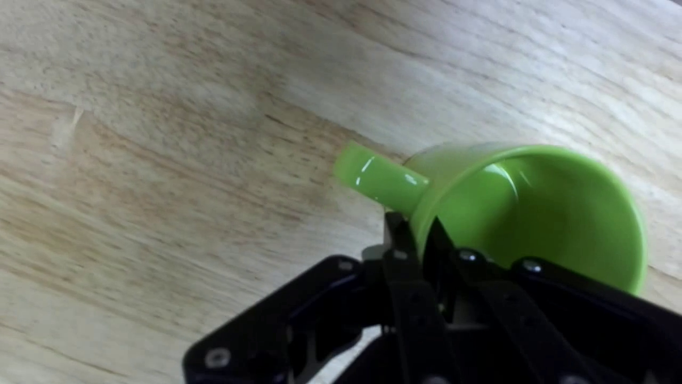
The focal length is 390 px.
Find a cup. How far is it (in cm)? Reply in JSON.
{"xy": [564, 214], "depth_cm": 19.2}
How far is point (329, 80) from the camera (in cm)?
22.2
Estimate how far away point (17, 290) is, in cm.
23.8
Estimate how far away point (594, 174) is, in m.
0.153
